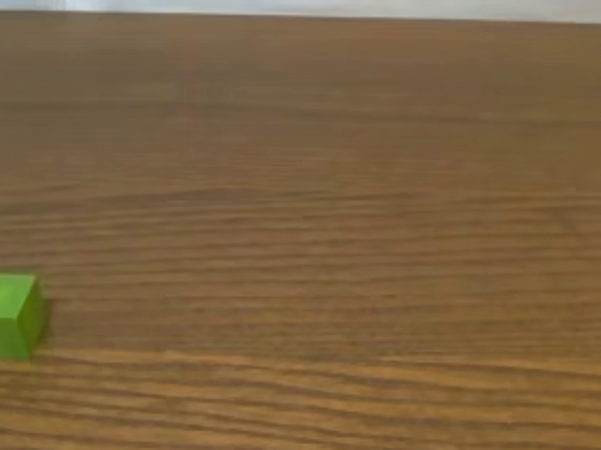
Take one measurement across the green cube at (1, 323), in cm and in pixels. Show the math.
Actual span ≈ 3.8 cm
Edge pixels: (1, 274), (1, 359)
Span in the image = 359 - 274 = 85 px
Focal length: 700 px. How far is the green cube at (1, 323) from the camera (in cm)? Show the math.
Depth = focal length * actual span / span in the image = 700 * 3.8 / 85 = 31.3 cm
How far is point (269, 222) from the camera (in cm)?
39.7
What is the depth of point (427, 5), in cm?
63.9
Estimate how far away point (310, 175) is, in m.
0.436
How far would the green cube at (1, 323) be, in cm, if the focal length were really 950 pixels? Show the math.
Depth = focal length * actual span / span in the image = 950 * 3.8 / 85 = 42.5 cm
